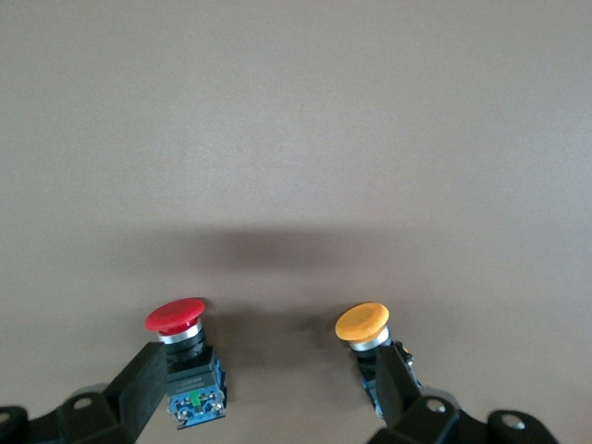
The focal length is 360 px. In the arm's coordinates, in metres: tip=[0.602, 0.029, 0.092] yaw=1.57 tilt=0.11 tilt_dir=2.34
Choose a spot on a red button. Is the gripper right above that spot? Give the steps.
Red button: at (173, 318)
Where the gripper would land: (271, 300)
Offset right in the image ≈ -0.064 m
Offset up in the image ≈ -0.004 m
Image right, in the arm's axes = (cos(yaw), sin(yaw)) = (cos(1.57), sin(1.57)) = (0.001, 1.000)
Image up, in the arm's axes = (-sin(yaw), cos(yaw)) = (-1.000, 0.001)
Move = offset right × image right + offset up × image up = -0.064 × (0.001, 1.000) + (-0.004) × (-1.000, 0.001) = (0.004, -0.064) m
New position = tip + move = (0.602, 0.029) + (0.004, -0.064) = (0.606, -0.035) m
Length of the move = √(0.004² + (-0.064)²) = 0.064 m
Lined up (within 0.02 m)? 0.064 ≥ 0.02, so no
